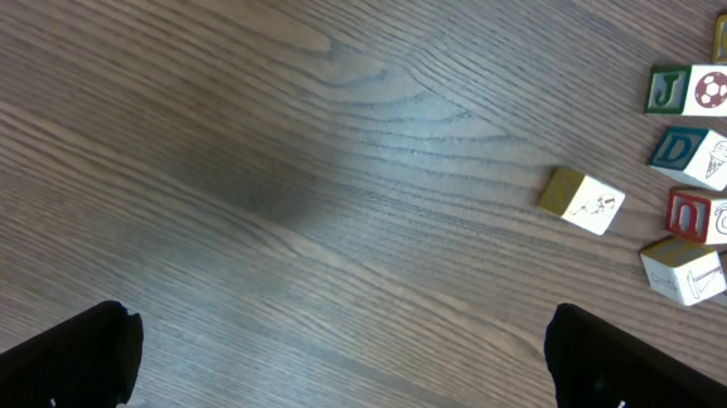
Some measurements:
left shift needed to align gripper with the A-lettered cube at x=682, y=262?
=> no
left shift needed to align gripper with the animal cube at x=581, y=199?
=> no
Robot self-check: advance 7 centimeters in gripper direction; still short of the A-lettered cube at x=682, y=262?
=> yes
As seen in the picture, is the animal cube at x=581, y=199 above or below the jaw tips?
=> above
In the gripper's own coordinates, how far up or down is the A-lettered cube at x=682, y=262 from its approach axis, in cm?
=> down 9.2 centimeters
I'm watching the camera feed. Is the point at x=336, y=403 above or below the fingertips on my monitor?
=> below
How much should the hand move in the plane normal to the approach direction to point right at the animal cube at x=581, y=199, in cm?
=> right 15.7 centimeters; down 4.8 centimeters
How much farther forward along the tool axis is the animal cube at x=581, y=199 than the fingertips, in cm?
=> 15.0 centimeters
